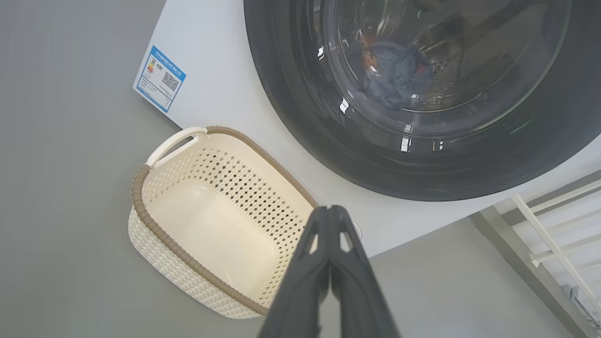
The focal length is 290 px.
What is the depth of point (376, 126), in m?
0.445
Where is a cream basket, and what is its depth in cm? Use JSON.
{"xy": [223, 208], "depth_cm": 54.5}
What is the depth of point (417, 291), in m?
0.817
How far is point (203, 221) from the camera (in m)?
0.506
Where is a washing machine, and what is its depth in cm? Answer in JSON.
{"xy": [485, 76], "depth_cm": 40.4}
